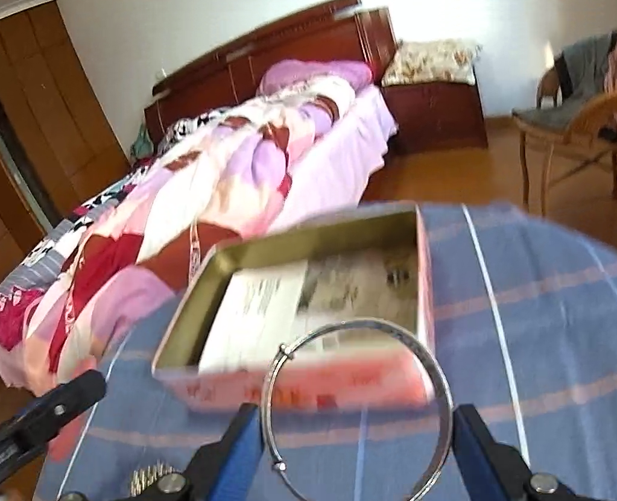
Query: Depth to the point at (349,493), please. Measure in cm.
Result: 16.8 cm
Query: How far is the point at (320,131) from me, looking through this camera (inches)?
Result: 53.8 in
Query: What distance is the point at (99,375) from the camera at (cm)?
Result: 18.5 cm
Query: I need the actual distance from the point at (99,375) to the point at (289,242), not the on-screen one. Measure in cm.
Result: 20.2 cm
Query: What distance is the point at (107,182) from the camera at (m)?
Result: 3.181 m
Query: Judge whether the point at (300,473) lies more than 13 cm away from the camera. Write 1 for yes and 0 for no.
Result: 1
